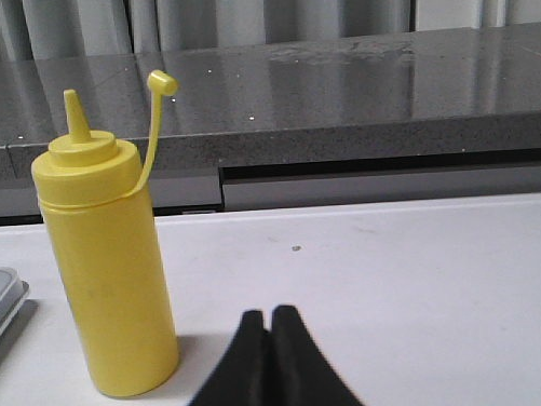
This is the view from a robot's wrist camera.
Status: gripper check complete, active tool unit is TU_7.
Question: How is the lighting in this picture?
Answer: The lighting is soft and fairly even, with gentle reflections on the dark countertop.

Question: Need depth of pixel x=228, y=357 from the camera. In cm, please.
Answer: About 9.1 cm

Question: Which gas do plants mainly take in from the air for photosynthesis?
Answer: Carbon dioxide

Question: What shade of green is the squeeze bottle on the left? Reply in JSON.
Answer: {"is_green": false, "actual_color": "yellow"}

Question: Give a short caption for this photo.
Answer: Condiment bottle on a white surface

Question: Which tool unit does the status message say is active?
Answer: TU_7

